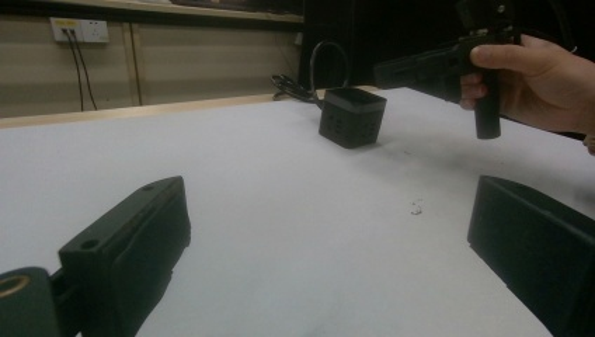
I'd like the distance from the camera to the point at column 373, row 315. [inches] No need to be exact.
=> 7 in.
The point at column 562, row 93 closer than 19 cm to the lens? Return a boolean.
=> False
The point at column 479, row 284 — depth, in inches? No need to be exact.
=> 8 in.
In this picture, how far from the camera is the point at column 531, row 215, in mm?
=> 75 mm.
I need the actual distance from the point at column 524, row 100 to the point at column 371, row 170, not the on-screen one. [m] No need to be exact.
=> 0.17 m.
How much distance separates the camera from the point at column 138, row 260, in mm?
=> 65 mm.
